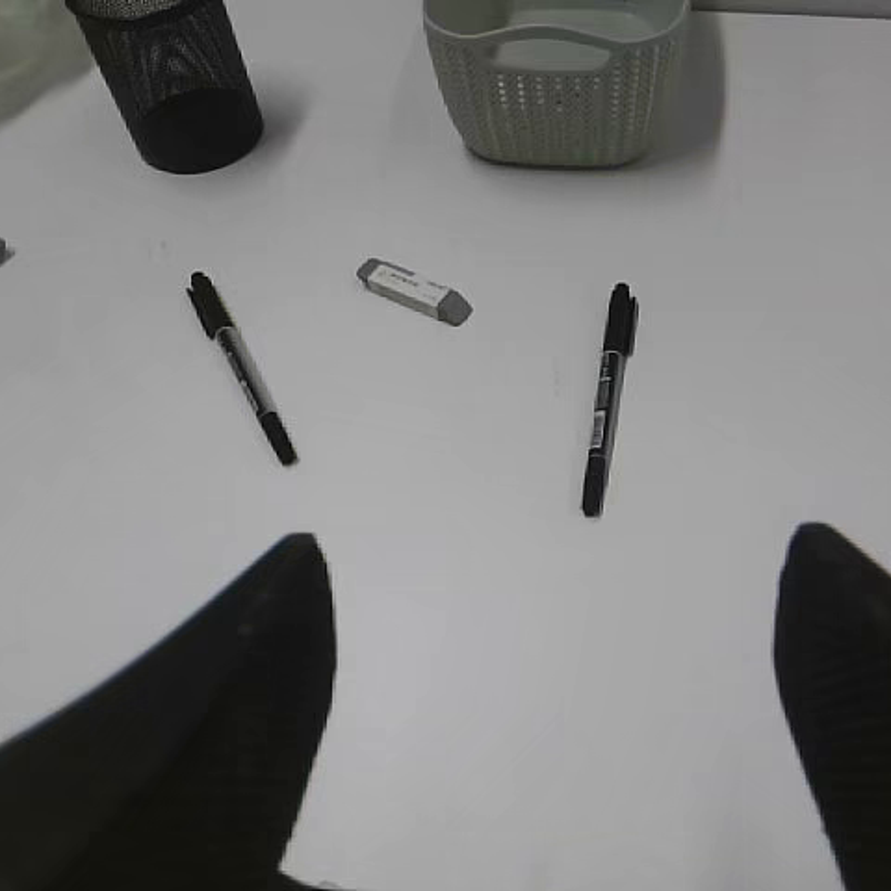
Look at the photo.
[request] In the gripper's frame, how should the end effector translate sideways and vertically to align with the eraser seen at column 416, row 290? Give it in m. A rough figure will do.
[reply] Shift 0.07 m left and 0.07 m down.
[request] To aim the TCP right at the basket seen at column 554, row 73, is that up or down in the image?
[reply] Up, in the camera frame.
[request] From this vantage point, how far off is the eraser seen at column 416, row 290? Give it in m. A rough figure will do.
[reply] About 0.47 m.
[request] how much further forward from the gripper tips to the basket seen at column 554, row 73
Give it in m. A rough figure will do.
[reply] 0.41 m along the approach axis.
